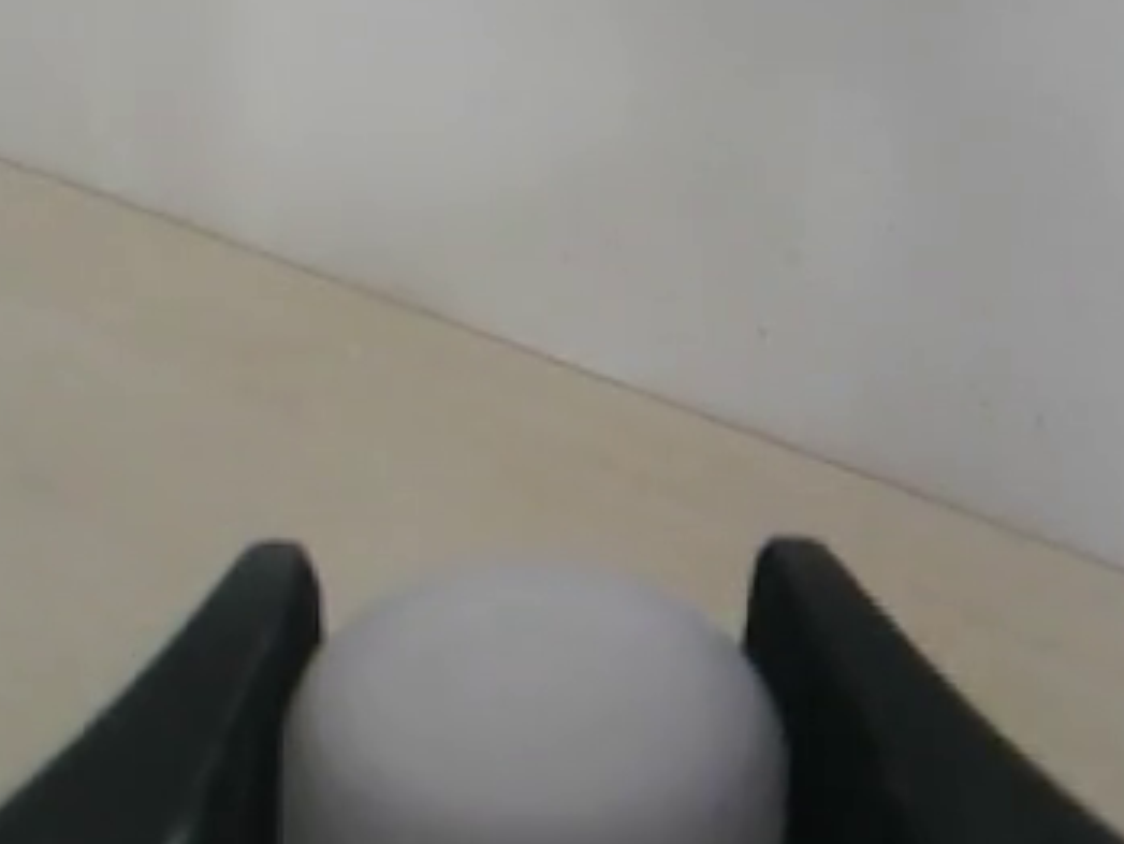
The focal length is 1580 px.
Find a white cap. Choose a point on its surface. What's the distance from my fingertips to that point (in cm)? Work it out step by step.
Where the fingertips would meet: at (535, 651), depth ≈ 12.0 cm
White cap: at (536, 755), depth ≈ 9.6 cm
Ahead = object depth − fingertip depth = 9.6 − 12.0 = -2.4 cm
Right of the fingertips ≈ 0.0 cm
Down from the fingertips ≈ 0.0 cm
Distance = √(ahead² + right² + down²) = √((-2.4)² + 0.0² + 0.0²) = 2.4 cm
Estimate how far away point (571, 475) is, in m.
0.641
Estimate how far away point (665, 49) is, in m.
0.630
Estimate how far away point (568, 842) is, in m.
0.092
